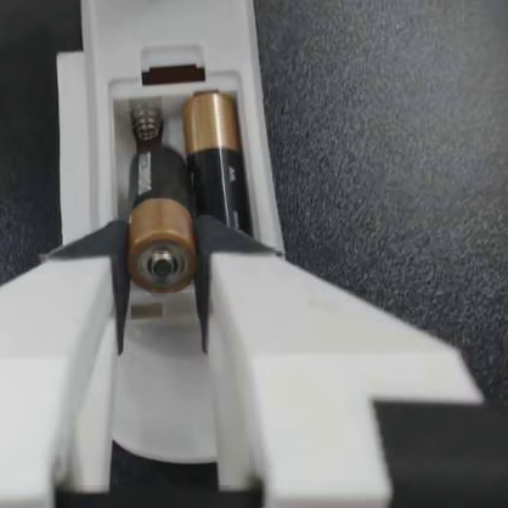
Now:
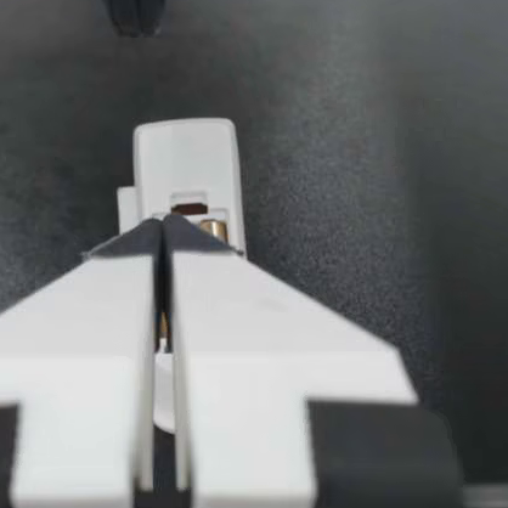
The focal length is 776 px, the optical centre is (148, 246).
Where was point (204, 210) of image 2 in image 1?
[200, 76]
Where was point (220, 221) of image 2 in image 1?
[227, 94]
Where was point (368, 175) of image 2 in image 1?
[454, 36]
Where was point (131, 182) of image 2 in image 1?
[79, 45]
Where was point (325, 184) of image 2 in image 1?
[386, 48]
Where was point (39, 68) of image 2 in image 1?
out of view
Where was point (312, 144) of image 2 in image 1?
out of view
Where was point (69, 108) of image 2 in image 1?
out of view
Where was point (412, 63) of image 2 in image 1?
out of view
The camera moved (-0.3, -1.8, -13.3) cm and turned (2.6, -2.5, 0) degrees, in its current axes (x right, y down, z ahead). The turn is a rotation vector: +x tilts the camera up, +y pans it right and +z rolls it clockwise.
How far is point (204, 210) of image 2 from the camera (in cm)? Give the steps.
Same point in image 1: (200, 76)
Lens distortion: small
With the camera's turn undone = (200, 76) rotated by (-2.6, 2.5, 0) degrees = (234, 112)
Disparity in y = 112 - 210 = -98 px
Pixels from centre = 112 - 246 = -134 px
Depth = (focal length · move down - pixels from centre · move ahead) / disparity = (776 · (-1.8) - (-134) · (-13.3)) / (-98) = (-1396.8 - 1782.2) / (-98) = -3179 / (-98) = 32.4 cm
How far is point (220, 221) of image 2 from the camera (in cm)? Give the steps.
Same point in image 1: (227, 94)
Lens distortion: small
With the camera's turn undone = (227, 94) rotated by (-2.6, 2.5, 0) degrees = (261, 130)
Disparity in y = 130 - 221 = -91 px
Pixels from centre = 130 - 246 = -116 px
Depth = (focal length · move down - pixels from centre · move ahead) / disparity = (776 · (-1.8) - (-116) · (-13.3)) / (-91) = (-1396.8 - 1542.8) / (-91) = -2939.6 / (-91) = 32.3 cm
